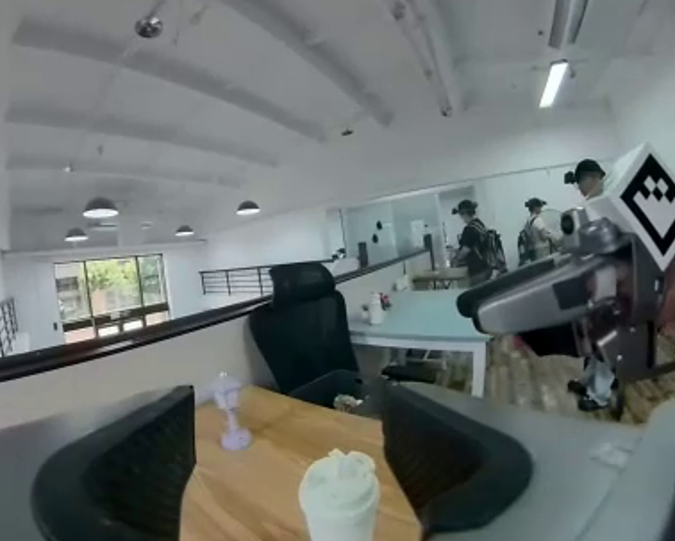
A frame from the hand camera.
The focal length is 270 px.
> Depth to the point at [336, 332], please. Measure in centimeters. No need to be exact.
125 centimeters.
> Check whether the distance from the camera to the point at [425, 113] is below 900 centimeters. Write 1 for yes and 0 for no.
1
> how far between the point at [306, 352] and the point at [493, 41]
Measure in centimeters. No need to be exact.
426 centimeters.
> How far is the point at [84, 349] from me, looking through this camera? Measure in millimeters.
527 millimeters.
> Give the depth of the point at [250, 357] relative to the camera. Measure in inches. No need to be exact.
39 inches.
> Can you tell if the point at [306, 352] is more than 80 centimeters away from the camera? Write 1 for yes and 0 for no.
1
